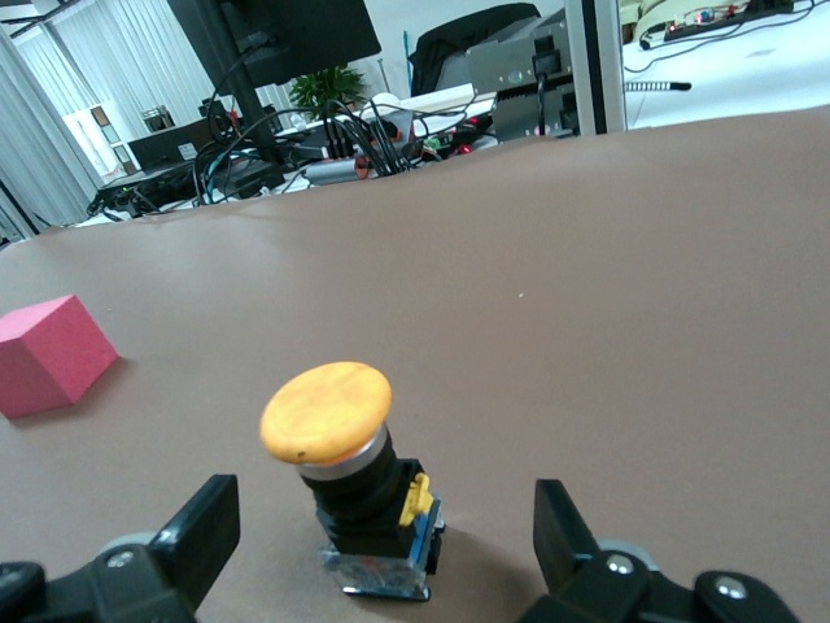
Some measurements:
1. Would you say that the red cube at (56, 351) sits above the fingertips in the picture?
Yes.
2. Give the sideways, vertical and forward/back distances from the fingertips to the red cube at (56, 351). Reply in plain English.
Approximately 243 mm to the left, 22 mm up and 185 mm forward.
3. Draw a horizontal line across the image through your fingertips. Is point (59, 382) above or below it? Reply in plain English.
In the image, point (59, 382) is above the fingertips.
